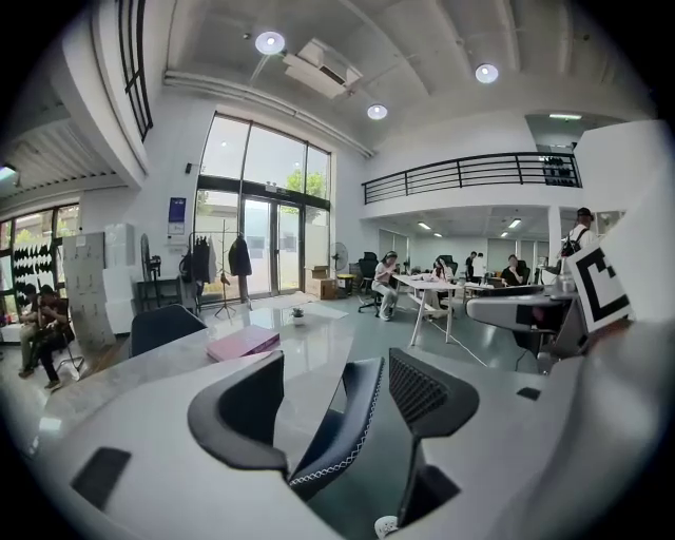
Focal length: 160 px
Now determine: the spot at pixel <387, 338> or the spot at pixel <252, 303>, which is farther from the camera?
the spot at pixel <252, 303>

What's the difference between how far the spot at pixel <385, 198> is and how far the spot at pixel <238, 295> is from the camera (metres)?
approximately 1.42 metres

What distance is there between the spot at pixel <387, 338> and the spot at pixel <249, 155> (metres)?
approximately 4.59 metres

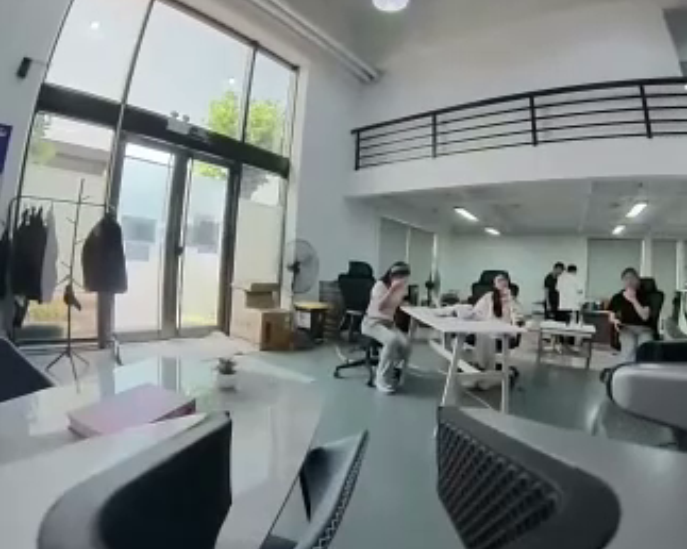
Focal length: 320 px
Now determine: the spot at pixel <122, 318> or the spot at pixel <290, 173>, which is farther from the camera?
the spot at pixel <290, 173>

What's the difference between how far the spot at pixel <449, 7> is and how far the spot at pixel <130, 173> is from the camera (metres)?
approximately 1.21 metres

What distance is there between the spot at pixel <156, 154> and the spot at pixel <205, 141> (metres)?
approximately 0.66 metres

